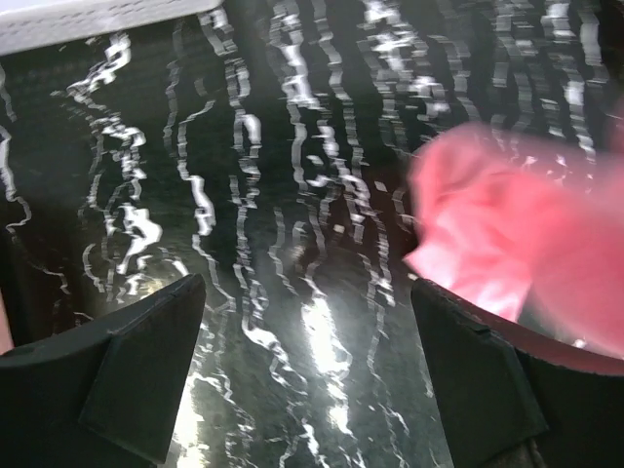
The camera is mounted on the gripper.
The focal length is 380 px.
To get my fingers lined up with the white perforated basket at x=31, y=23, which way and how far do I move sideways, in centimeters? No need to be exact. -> left 21
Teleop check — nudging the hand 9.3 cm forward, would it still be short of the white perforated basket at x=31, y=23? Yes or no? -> yes
